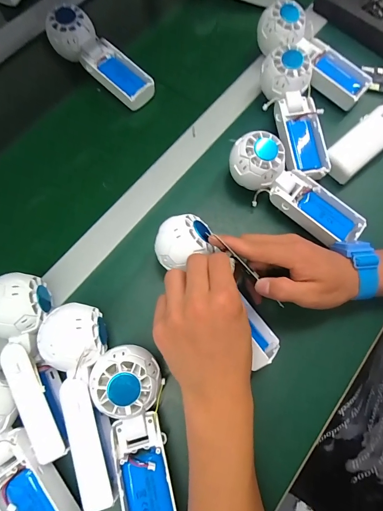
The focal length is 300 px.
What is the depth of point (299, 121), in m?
0.366
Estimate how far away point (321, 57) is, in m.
0.393
